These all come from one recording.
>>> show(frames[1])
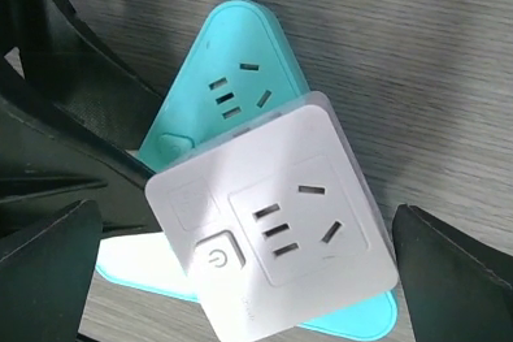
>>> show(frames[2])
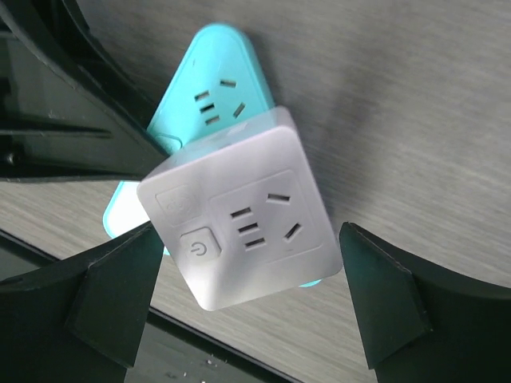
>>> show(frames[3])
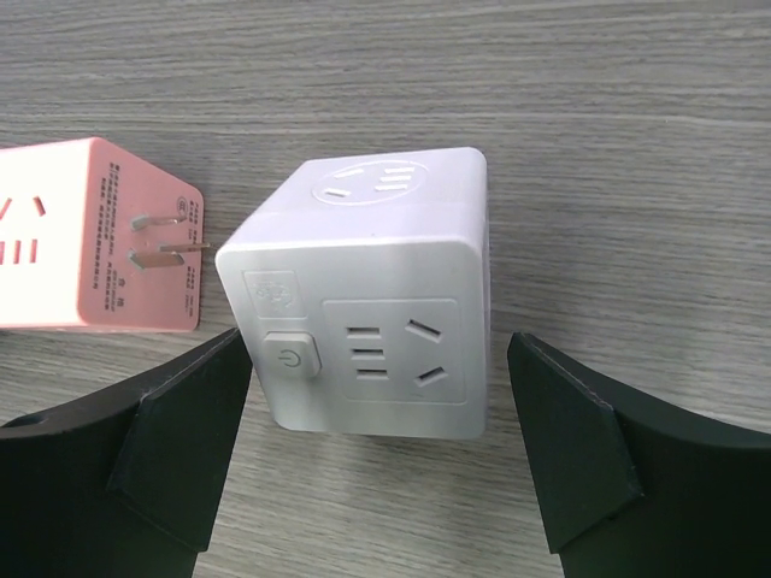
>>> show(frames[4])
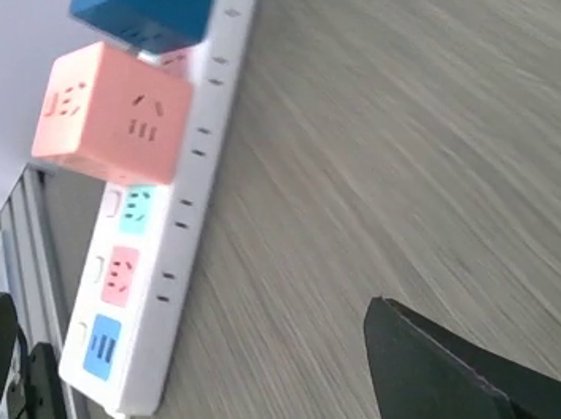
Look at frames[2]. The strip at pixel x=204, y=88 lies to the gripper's left.
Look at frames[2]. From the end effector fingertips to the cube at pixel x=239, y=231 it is 0.03 m.
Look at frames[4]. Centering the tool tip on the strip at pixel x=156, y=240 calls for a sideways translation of 0.02 m left.
